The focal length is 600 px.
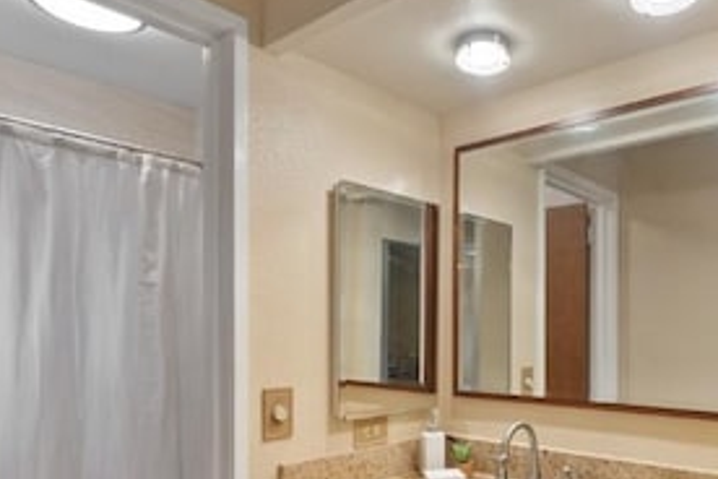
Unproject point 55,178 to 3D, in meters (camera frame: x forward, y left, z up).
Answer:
(2.32, 0.98, 0.18)

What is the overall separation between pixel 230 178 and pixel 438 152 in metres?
0.79

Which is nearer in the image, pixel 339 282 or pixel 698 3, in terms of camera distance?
pixel 698 3

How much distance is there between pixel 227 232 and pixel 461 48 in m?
0.76

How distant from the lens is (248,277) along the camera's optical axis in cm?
155

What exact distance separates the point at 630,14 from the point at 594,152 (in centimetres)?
38

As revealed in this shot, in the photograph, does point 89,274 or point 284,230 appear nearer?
point 284,230

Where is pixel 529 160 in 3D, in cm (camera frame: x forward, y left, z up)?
(181, -53, 23)

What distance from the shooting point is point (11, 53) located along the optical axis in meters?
2.33

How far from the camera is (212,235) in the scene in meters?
1.57

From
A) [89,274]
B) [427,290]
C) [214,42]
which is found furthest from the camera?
[89,274]

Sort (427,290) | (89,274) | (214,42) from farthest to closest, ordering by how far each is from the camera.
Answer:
(89,274) → (427,290) → (214,42)

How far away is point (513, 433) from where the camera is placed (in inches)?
63.2

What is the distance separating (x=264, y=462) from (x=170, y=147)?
61.7 inches

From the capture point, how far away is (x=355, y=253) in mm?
1807

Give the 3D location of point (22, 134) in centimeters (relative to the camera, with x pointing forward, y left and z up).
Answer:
(227, 104, 31)

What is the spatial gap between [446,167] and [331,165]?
45 cm

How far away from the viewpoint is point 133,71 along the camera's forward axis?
7.99 ft

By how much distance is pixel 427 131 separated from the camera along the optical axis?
2053 mm

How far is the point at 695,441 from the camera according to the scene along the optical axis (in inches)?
51.1

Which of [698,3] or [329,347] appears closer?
[698,3]

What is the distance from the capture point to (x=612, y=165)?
1612 millimetres

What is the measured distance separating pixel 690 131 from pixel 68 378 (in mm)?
2121
